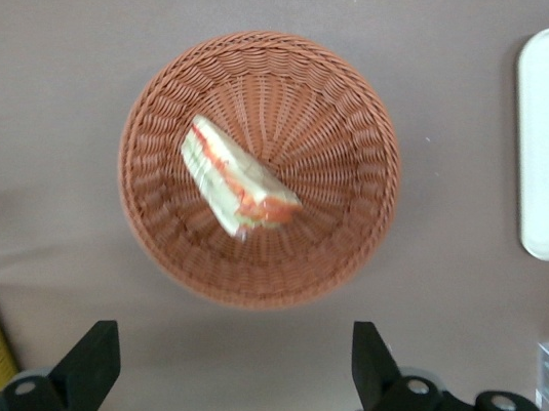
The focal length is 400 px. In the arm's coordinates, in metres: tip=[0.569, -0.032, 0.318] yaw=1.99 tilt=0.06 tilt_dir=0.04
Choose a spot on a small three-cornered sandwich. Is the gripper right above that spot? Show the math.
Small three-cornered sandwich: pixel (236, 190)
Where the gripper would land: (258, 210)
Offset right in the picture ≈ -0.020 m
Offset up in the picture ≈ 0.017 m
Picture right, in the arm's axes = (cos(yaw), sin(yaw)) = (cos(1.99), sin(1.99)) = (-0.407, 0.913)
Picture up, in the arm's axes = (-sin(yaw), cos(yaw)) = (-0.913, -0.407)
Move = offset right · picture right + offset up · picture up = -0.020 · (-0.407, 0.913) + 0.017 · (-0.913, -0.407) = (-0.007, -0.025) m
Target = tip + move = (0.569, -0.032) + (-0.007, -0.025) = (0.562, -0.057) m
Length of the move = √((-0.007)² + (-0.025)²) = 0.026 m
Lined up (within 0.02 m)? 0.026 ≥ 0.02, so no
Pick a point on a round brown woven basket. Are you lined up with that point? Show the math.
Round brown woven basket: pixel (348, 103)
Where the gripper would land: (258, 210)
Offset right in the picture ≈ 0.092 m
Offset up in the picture ≈ 0.094 m
Picture right, in the arm's axes = (cos(yaw), sin(yaw)) = (cos(1.99), sin(1.99)) = (-0.407, 0.913)
Picture up, in the arm's axes = (-sin(yaw), cos(yaw)) = (-0.913, -0.407)
Move = offset right · picture right + offset up · picture up = 0.092 · (-0.407, 0.913) + 0.094 · (-0.913, -0.407) = (-0.123, 0.046) m
Target = tip + move = (0.569, -0.032) + (-0.123, 0.046) = (0.446, 0.014) m
Length of the move = √((-0.123)² + 0.046²) = 0.131 m
Lined up (within 0.02 m)? 0.131 ≥ 0.02, so no
